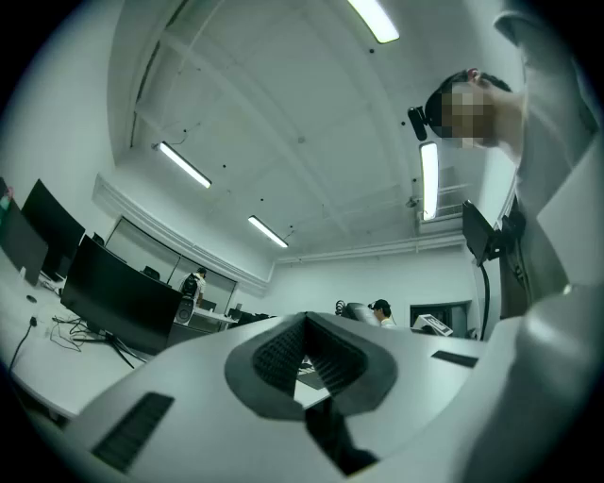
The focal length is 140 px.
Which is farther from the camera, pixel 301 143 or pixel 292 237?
pixel 292 237

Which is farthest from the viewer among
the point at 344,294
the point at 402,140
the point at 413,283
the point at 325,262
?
the point at 325,262

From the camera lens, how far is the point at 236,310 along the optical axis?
10.781 feet

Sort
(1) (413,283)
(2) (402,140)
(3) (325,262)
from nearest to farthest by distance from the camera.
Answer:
1. (2) (402,140)
2. (1) (413,283)
3. (3) (325,262)

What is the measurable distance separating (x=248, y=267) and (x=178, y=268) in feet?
6.050

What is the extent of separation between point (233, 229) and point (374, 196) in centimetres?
355.8

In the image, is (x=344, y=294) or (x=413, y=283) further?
(x=344, y=294)

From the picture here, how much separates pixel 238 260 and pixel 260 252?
789mm

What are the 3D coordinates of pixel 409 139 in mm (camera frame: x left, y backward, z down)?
(-1549, -1522, -1505)

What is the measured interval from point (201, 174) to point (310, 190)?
6.479 ft

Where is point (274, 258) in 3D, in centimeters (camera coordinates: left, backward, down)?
(95.7, -467.8, 56.9)

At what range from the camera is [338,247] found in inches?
143.97

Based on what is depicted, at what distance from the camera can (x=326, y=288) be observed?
130.97 inches

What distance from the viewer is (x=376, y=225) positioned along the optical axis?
3.006 m

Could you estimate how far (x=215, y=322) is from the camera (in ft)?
10.209

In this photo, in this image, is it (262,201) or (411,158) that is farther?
(262,201)

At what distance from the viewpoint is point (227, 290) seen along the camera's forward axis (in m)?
3.653

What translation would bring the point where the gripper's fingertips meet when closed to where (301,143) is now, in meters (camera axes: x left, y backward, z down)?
(0.028, -1.802, -1.544)

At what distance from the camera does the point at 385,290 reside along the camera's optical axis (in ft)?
8.417

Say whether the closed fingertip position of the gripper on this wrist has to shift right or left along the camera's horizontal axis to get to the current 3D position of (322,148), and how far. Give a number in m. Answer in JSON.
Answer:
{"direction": "right", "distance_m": 0.285}

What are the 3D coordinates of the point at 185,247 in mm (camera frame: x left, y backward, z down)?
(2733, -2774, 132)

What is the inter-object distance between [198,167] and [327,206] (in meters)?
2.907

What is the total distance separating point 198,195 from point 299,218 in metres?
2.684

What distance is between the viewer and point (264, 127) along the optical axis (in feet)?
5.458

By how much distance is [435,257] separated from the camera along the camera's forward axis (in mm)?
2236

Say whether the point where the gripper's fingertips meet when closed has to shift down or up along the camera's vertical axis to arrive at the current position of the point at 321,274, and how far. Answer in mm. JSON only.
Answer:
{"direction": "down", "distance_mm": 773}

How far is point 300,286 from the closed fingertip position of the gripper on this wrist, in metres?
3.813
